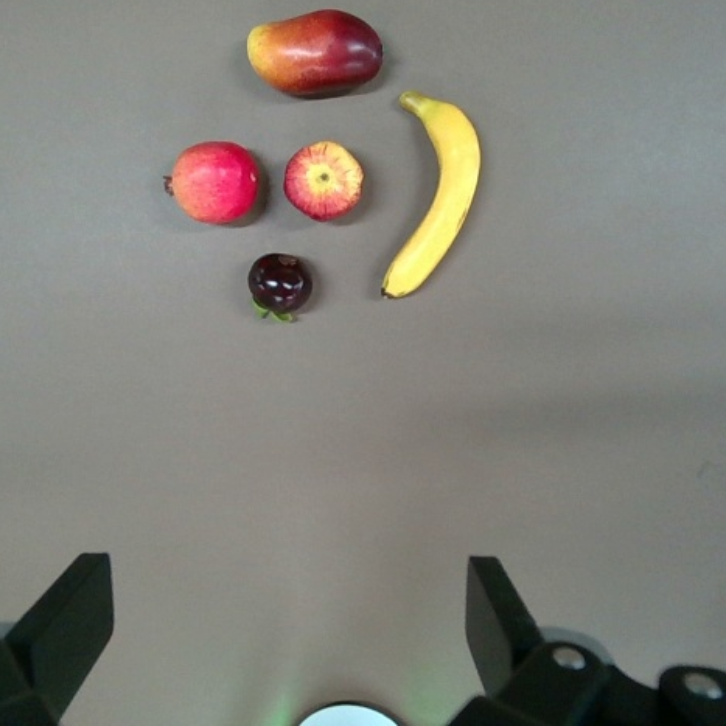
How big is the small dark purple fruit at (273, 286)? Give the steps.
True size: about 6.0 cm
Opposite edges: (247, 286), (311, 286)
Size in the image = 311 - 247 = 64 px
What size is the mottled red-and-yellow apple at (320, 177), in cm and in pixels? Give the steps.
True size: about 6.8 cm
Opposite edges: (296, 153), (351, 208)
Size in the image = sqrt((351 - 296)^2 + (208 - 153)^2) = 78 px
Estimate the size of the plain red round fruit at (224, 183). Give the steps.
True size: about 8.4 cm
Opposite edges: (168, 183), (261, 183)
Size in the image = 261 - 168 = 93 px
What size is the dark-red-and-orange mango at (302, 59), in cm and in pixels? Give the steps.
True size: about 11.4 cm
Opposite edges: (254, 71), (379, 40)
Size in the image = sqrt((379 - 254)^2 + (71 - 40)^2) = 129 px
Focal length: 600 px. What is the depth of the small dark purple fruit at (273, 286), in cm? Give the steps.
Depth = focal length * true size / size in the image = 600 * 6.0 / 64 = 56.2 cm
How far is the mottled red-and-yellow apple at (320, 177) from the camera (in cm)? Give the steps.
Depth = focal length * true size / size in the image = 600 * 6.8 / 78 = 52.3 cm
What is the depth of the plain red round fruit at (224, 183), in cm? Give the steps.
Depth = focal length * true size / size in the image = 600 * 8.4 / 93 = 54.2 cm
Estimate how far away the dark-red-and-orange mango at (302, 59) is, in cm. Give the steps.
Depth = focal length * true size / size in the image = 600 * 11.4 / 129 = 53.0 cm
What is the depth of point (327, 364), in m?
0.624
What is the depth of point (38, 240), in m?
0.623
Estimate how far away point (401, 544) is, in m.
0.654
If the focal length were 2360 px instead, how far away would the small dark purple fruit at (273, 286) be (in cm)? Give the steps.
Depth = focal length * true size / size in the image = 2360 * 6.0 / 64 = 221.2 cm
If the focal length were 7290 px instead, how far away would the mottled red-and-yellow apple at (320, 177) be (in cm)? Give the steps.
Depth = focal length * true size / size in the image = 7290 * 6.8 / 78 = 635.5 cm
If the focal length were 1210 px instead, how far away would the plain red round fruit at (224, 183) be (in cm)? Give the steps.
Depth = focal length * true size / size in the image = 1210 * 8.4 / 93 = 109.3 cm
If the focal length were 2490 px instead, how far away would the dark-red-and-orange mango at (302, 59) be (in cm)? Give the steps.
Depth = focal length * true size / size in the image = 2490 * 11.4 / 129 = 220.0 cm
